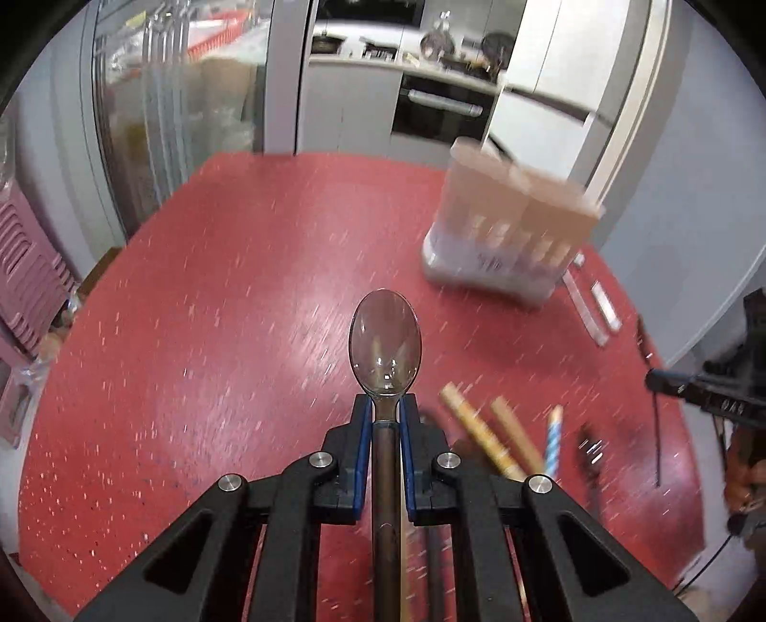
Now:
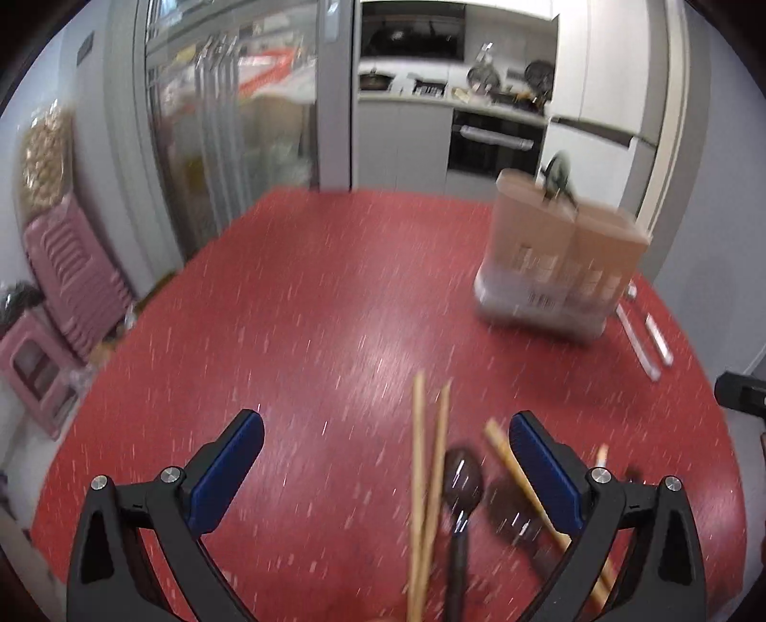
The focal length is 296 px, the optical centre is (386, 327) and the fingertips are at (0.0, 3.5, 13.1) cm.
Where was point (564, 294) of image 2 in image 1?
[514, 260]
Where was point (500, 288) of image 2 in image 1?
[450, 253]
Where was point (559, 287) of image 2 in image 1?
[510, 253]
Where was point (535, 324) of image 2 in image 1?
[485, 287]
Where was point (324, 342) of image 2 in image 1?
[277, 312]
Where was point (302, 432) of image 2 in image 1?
[264, 406]
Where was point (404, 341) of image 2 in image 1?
[356, 307]
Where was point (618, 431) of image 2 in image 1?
[570, 393]
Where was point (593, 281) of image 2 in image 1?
[543, 248]
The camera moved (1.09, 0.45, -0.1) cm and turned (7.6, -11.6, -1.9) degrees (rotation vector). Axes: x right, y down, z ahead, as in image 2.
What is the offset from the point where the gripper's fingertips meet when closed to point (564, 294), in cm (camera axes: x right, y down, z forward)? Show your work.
Same point in image 1: (514, 260)
Lens distortion: too large to triangulate
Estimated depth ~ 24.0 cm
Right of the camera ~ 16.7 cm
Down from the camera ~ -3.0 cm
From the fingertips = (right, down, depth) - fingertips = (16.7, -3.0, 24.0) - (0.0, 3.5, 13.1) = (16.7, -6.5, 10.9) cm
Between the fingers? no
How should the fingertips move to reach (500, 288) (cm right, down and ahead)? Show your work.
Same point in image 1: (450, 253)
Lens distortion: too large to triangulate
Estimated depth ~ 26.5 cm
Right of the camera ~ 10.8 cm
Down from the camera ~ -3.7 cm
From the fingertips = (right, down, depth) - fingertips = (10.8, -3.7, 26.5) - (0.0, 3.5, 13.1) = (10.8, -7.2, 13.4) cm
Between the fingers? no
